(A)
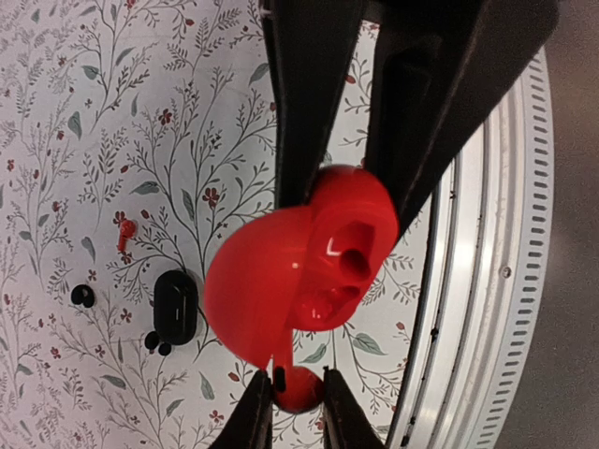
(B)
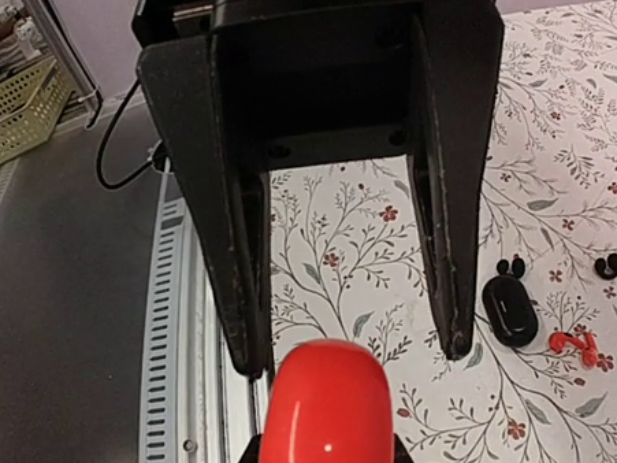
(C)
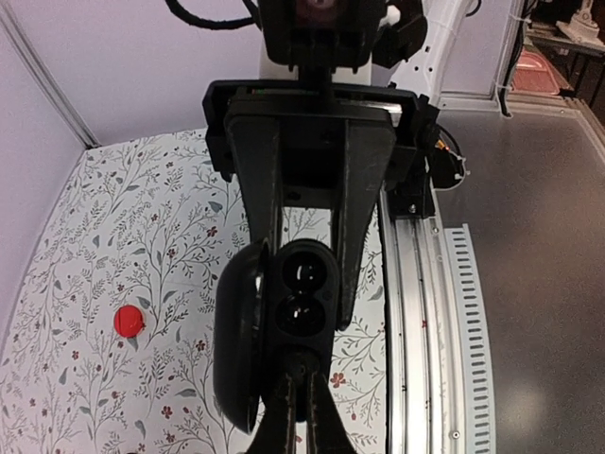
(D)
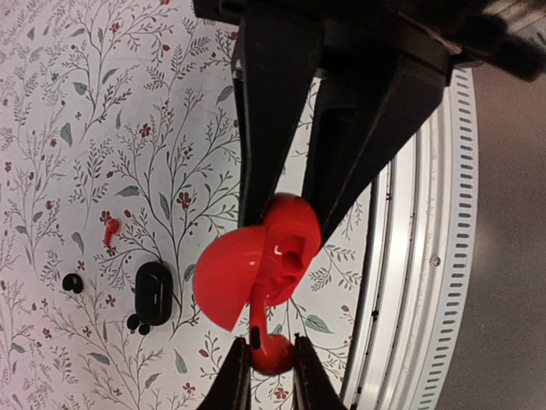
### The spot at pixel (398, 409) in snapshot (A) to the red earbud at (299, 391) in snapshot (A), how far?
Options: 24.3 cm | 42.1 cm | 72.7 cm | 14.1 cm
24.3 cm

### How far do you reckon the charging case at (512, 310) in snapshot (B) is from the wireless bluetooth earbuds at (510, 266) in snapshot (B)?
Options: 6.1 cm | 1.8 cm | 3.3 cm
6.1 cm

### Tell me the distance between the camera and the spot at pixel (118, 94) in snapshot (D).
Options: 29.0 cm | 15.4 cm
29.0 cm

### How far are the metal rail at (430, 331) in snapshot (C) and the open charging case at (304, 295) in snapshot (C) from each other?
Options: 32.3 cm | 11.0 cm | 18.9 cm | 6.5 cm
32.3 cm

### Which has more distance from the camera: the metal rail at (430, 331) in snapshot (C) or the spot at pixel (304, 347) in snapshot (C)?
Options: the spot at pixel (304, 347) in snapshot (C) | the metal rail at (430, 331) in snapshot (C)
the metal rail at (430, 331) in snapshot (C)

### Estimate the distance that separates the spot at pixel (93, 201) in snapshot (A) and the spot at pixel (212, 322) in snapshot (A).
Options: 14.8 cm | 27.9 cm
27.9 cm

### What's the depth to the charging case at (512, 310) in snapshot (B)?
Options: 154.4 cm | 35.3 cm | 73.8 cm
35.3 cm

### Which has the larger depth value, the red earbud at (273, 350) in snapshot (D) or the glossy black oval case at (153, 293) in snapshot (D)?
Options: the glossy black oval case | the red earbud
the glossy black oval case

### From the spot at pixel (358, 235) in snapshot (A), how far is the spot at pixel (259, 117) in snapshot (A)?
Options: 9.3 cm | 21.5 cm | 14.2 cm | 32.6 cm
21.5 cm

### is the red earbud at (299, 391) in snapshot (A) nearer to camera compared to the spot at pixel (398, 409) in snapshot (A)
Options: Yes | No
Yes

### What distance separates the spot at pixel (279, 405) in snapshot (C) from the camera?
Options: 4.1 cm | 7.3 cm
7.3 cm

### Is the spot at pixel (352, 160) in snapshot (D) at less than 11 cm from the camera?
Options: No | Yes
Yes

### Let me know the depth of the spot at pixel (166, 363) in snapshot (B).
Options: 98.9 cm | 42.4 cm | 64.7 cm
42.4 cm

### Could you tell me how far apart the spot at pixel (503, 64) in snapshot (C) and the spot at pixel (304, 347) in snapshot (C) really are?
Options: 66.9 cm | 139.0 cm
66.9 cm

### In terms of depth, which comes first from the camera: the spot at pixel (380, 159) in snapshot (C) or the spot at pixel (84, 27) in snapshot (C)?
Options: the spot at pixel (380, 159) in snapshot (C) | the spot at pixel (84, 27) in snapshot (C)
the spot at pixel (380, 159) in snapshot (C)

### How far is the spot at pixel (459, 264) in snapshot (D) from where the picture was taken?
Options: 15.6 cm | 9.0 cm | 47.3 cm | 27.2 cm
27.2 cm

